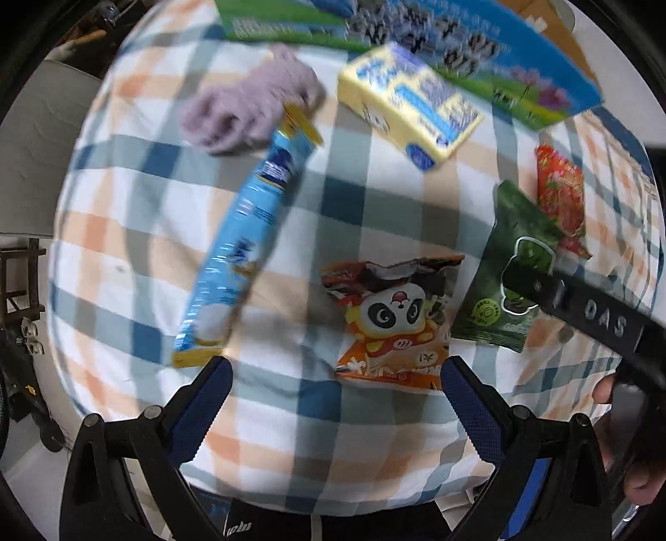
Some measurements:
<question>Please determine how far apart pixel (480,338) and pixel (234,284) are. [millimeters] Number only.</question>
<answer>180</answer>
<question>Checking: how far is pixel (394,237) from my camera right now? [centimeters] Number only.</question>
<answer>15.5</answer>
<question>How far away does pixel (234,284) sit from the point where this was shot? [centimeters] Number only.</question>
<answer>14.0</answer>
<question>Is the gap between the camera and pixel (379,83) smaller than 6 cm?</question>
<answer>no</answer>
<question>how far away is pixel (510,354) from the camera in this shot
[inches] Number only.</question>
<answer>7.0</answer>
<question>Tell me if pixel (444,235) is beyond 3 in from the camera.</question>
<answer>yes</answer>
